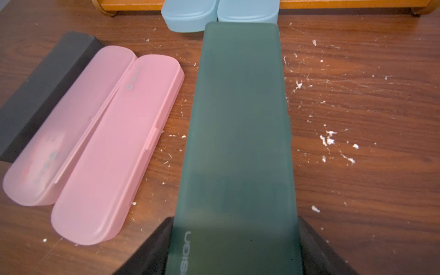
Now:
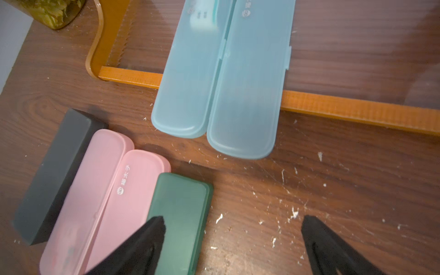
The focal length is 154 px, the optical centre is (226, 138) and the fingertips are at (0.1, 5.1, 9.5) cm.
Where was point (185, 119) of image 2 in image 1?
[195, 8]
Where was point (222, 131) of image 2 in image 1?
[231, 8]
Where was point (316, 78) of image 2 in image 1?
out of view
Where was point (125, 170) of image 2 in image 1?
[136, 69]
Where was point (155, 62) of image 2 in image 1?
out of view
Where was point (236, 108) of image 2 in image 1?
out of view
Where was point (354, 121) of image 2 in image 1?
[337, 5]
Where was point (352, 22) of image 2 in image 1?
out of view
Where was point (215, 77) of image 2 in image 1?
out of view
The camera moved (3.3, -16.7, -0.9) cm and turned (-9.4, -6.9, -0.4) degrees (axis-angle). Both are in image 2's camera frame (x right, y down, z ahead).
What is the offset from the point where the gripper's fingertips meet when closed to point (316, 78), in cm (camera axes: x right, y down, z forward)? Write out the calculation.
Same point in image 1: out of view, so can't triangulate
Estimated depth ≈ 18.6 cm
Right of the camera ≈ 10.9 cm
Down from the camera ≈ -6.7 cm
Offset = (right, down, depth) − fingertips = (10.9, -6.7, 18.6) − (0.1, 5.1, 9.5) = (10.8, -11.8, 9.1) cm
Between the fingers? no
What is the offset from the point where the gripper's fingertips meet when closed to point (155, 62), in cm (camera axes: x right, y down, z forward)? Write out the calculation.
Same point in image 1: out of view, so can't triangulate
Estimated depth ≈ 26.2 cm
Right of the camera ≈ -12.0 cm
Down from the camera ≈ -12.0 cm
Offset = (right, down, depth) − fingertips = (-12.0, -12.0, 26.2) − (0.1, 5.1, 9.5) = (-12.1, -17.1, 16.7) cm
Between the fingers? no
